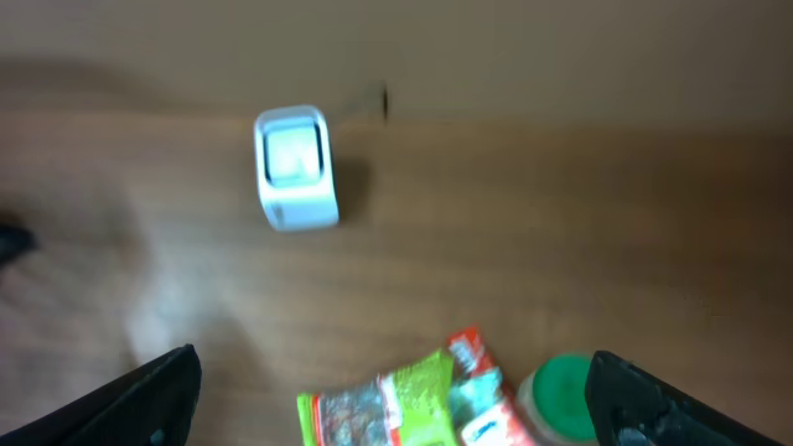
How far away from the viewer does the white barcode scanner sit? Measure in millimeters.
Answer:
Approximately 489 mm.
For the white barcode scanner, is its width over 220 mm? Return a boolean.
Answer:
False
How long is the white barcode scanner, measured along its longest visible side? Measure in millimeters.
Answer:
Approximately 152 mm.
